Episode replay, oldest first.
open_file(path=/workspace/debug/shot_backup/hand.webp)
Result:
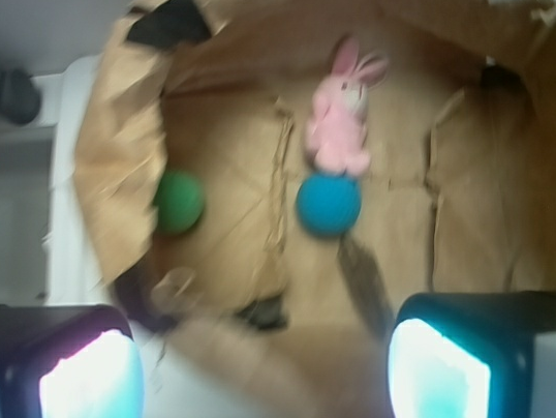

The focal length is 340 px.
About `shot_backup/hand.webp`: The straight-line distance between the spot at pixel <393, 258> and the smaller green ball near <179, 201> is 0.148 m.
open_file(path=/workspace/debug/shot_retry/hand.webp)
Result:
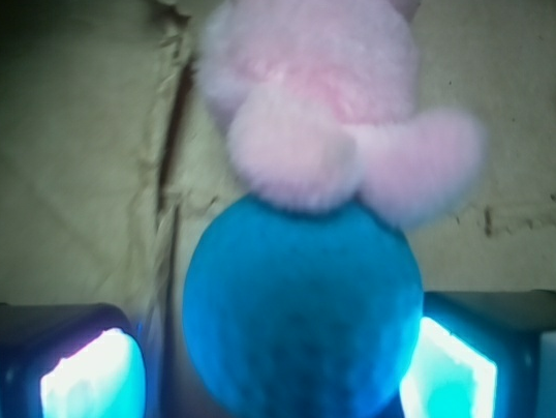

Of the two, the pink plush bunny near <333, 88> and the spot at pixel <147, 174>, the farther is the spot at pixel <147, 174>.
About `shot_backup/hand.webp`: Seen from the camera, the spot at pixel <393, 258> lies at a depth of 0.237 m.
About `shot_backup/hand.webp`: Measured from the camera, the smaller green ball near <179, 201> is 0.206 m away.
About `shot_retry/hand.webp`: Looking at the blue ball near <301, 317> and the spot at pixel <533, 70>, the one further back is the spot at pixel <533, 70>.
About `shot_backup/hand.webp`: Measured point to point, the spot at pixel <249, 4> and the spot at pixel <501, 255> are 0.222 m apart.
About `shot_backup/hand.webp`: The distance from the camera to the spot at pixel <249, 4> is 0.156 m.
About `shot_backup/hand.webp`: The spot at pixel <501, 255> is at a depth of 0.233 m.
